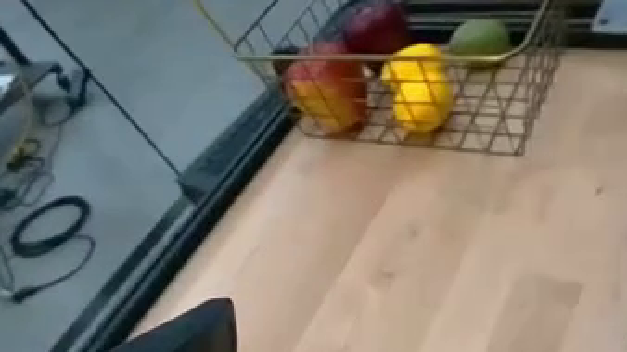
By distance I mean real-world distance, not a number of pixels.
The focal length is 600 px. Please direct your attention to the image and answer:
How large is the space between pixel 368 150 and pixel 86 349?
31.3 cm

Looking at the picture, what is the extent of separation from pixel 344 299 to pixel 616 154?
26.0 cm

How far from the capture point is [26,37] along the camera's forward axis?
11.444ft

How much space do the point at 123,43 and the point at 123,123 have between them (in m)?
0.835

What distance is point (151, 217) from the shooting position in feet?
6.928

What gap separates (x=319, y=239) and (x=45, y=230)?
1999 mm

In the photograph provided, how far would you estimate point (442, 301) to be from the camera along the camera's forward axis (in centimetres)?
44.3

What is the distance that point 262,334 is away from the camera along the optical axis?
0.482m

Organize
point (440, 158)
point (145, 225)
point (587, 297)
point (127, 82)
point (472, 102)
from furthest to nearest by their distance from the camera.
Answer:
point (127, 82) → point (145, 225) → point (472, 102) → point (440, 158) → point (587, 297)

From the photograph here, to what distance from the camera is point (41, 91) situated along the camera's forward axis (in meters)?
3.152

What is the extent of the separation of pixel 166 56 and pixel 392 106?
260.3 cm

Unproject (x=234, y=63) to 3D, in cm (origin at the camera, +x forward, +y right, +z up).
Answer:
(278.3, -34.1, 49.3)

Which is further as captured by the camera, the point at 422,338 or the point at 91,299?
the point at 91,299

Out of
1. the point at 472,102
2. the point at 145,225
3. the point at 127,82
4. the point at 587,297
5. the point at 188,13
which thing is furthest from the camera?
the point at 188,13

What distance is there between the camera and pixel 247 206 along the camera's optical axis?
607 millimetres

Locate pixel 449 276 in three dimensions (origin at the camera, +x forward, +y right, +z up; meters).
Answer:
(0.456, 0.107, -0.079)

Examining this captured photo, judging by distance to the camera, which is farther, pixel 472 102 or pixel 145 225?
pixel 145 225

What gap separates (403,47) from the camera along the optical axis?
0.643 m

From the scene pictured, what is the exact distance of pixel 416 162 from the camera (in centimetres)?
56.8

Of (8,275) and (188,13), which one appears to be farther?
(188,13)

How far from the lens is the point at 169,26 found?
10.958ft

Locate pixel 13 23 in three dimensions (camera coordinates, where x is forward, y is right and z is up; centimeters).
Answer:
(367.2, -168.3, 85.6)

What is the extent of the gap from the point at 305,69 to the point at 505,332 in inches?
12.85
